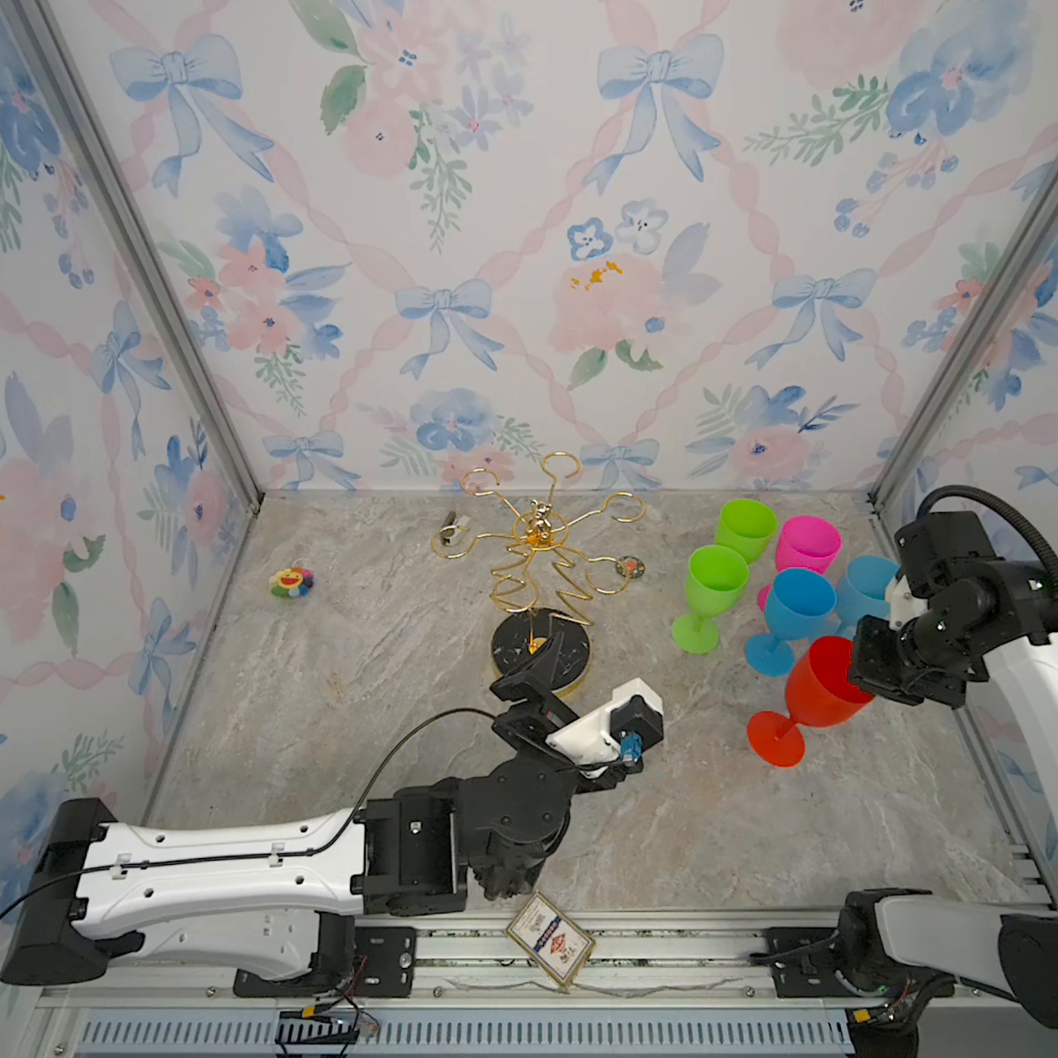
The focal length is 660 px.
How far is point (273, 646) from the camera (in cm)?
103.1
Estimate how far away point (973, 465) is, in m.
1.03
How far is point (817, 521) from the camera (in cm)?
97.5
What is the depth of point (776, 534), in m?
0.97
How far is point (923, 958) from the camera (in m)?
0.59
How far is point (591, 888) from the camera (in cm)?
81.2
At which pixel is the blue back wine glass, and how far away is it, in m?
(801, 606), 0.886 m
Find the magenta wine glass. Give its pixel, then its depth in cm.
(804, 540), 100.2 cm
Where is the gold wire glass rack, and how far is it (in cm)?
(553, 592), 86.9 cm
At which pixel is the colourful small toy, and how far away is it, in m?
(294, 581), 1.086 m
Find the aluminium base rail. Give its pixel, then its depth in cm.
(704, 967), 76.9 cm
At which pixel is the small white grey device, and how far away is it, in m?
(453, 522), 1.167 m
